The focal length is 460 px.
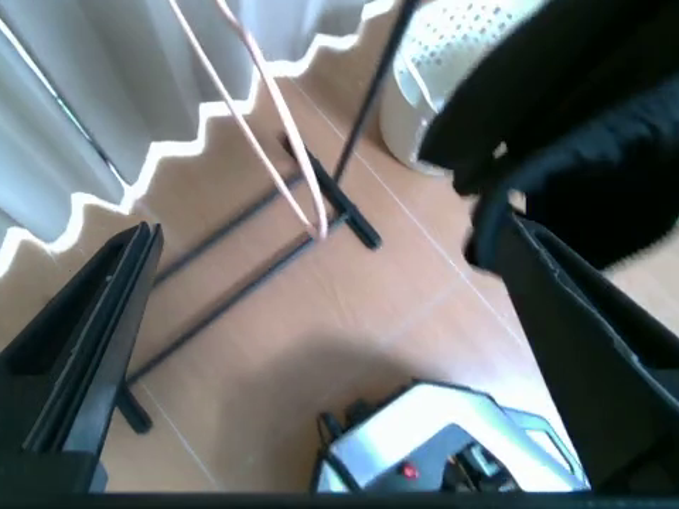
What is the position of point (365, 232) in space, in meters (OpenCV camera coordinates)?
(0.066, -0.061, 1.245)

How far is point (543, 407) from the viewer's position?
4.004ft

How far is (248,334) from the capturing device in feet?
3.782

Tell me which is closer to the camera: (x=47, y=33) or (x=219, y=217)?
(x=47, y=33)

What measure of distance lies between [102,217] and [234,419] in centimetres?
62.1

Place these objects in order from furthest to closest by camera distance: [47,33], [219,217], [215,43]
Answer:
[219,217] > [215,43] > [47,33]

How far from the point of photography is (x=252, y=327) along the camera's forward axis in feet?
3.801

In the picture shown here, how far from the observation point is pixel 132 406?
3.420 feet

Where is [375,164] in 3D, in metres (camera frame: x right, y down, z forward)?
(0.098, -0.257, 1.330)

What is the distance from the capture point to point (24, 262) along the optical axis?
109.6 cm

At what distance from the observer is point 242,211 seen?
122.5 cm

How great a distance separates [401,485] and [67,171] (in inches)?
38.10

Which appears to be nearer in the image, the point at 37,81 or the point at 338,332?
the point at 37,81

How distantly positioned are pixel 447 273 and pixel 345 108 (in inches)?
21.92

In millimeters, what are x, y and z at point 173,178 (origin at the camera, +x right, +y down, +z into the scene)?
(-453, -208, 1219)

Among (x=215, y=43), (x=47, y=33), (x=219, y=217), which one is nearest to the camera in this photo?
(x=47, y=33)

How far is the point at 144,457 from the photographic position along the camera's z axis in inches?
40.94

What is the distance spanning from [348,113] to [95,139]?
71.0 centimetres

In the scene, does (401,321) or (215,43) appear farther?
(401,321)

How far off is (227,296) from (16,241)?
543 millimetres

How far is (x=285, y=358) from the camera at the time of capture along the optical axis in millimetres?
1153

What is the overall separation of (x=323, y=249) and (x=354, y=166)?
0.263 metres

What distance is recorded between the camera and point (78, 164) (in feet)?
3.157
